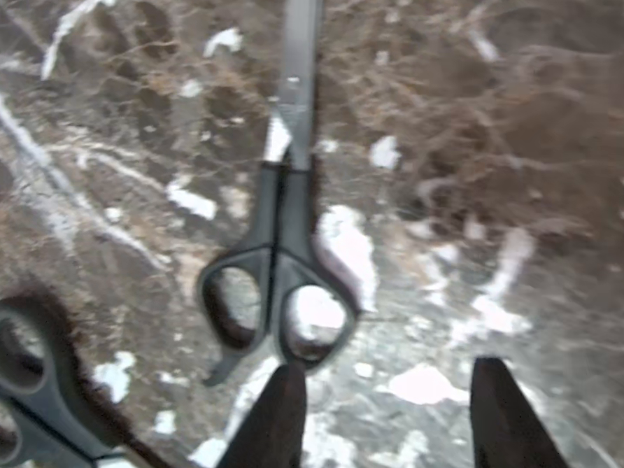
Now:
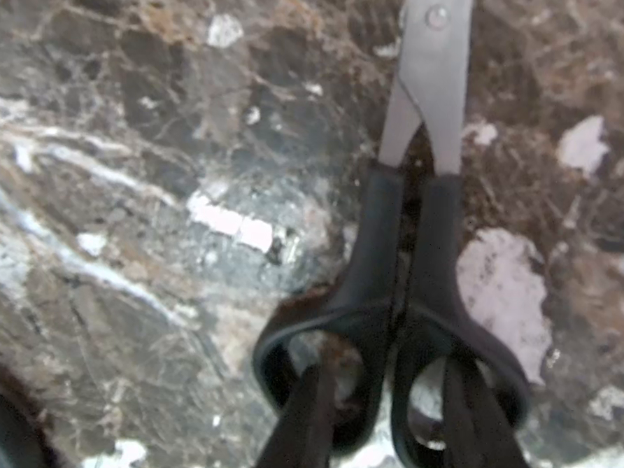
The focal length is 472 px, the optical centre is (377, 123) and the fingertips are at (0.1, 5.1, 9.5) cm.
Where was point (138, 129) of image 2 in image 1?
[144, 144]
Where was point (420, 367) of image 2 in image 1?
[289, 292]
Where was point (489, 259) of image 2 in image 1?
[337, 224]
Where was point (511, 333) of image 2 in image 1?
[352, 275]
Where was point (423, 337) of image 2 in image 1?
[287, 271]
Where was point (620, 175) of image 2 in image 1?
[407, 171]
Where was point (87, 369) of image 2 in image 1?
[104, 299]
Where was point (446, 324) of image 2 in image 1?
[299, 263]
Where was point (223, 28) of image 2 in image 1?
[191, 86]
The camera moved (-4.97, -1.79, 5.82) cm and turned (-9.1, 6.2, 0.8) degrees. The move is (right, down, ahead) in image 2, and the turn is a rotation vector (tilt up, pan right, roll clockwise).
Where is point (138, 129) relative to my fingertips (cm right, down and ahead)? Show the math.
In image 1: (144, 144)
Lens distortion: small
Without the rotation = (144, 144) rotated by (9.1, -6.2, -0.8) degrees = (75, 72)
Disparity in x = 75 - 138 = -63 px
Pixels from centre = 75 - 377 = -302 px
Depth = (focal length * move right - pixels from centre * move ahead) / disparity = (472 * (-4.97) - (-302) * 5.82) / (-63) = (-2345.84 - (-1757.64)) / (-63) = -588.2 / (-63) = 9.3 cm
Right of the camera = (x - centre x) * depth / focal length = (138 - 377) * 9.3 / 472 = -4.7 cm
Down from the camera = (y - centre y) * depth / focal length = (129 - 123) * 9.3 / 472 = 0.1 cm
From the fingertips = (right, down, depth) - fingertips = (-4.7, 0.1, 9.3) - (0.1, 5.1, 9.5) = (-4.8, -5.0, -0.2) cm
Would closing now pinch that exact spot? no
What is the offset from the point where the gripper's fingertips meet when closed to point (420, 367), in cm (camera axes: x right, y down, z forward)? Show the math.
In image 1: (289, 292)
Lens distortion: small
Without the rotation = (289, 292) rotated by (9.1, -6.2, -0.8) degrees = (242, 216)
Disparity in x = 242 - 420 = -178 px
Pixels from centre = 242 - 377 = -135 px
Depth = (focal length * move right - pixels from centre * move ahead) / disparity = (472 * (-4.97) - (-135) * 5.82) / (-178) = (-2345.84 - (-785.7)) / (-178) = -1560.14 / (-178) = 8.8 cm
Right of the camera ~ 0.8 cm
Down from the camera ~ 4.2 cm
From the fingertips = (right, down, depth) - fingertips = (0.8, 4.2, 8.8) - (0.1, 5.1, 9.5) = (0.7, -0.9, -0.7) cm
Would closing now pinch that exact spot? maybe
